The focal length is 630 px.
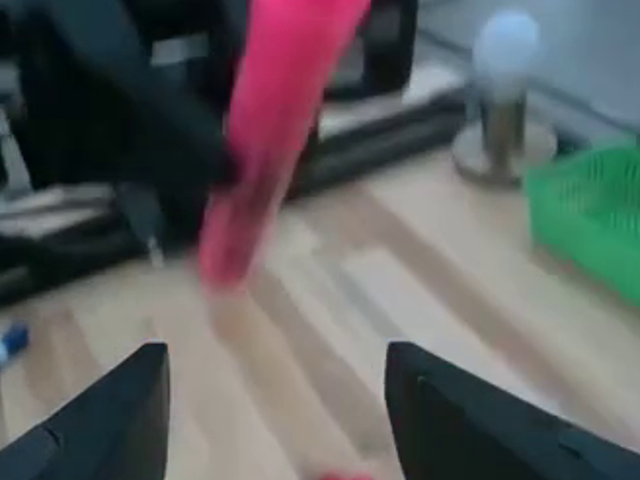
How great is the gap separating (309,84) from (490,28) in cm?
53.8

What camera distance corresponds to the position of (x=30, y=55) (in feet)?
0.531

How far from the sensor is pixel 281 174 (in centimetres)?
13.6

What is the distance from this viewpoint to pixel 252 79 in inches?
4.39

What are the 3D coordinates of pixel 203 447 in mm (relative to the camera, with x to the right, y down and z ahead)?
(-81, 145, 432)

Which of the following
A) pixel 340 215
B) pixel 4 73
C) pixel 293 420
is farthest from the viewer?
pixel 340 215

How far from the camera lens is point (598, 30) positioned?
2997 mm

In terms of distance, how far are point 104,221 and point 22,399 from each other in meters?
0.208

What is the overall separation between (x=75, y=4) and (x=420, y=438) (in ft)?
0.455

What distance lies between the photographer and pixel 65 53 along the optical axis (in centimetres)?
16.1

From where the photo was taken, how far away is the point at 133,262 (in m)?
0.595

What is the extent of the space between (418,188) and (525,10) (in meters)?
2.914

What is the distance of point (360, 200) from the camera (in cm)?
65.6

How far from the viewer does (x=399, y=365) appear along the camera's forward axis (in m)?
0.102

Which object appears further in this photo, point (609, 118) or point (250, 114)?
point (609, 118)

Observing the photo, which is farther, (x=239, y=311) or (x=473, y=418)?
(x=239, y=311)

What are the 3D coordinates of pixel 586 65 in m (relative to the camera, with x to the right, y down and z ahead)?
(1.050, -0.700, 2.754)

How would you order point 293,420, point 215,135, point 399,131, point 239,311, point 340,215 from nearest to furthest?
point 215,135 → point 293,420 → point 239,311 → point 340,215 → point 399,131

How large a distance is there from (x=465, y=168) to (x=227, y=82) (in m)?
0.498

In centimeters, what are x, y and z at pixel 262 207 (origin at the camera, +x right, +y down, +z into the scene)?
(-1.4, -0.7, 14.4)

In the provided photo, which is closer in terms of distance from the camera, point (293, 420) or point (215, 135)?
point (215, 135)

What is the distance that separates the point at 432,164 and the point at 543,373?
0.285 m

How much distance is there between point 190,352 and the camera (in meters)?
0.504
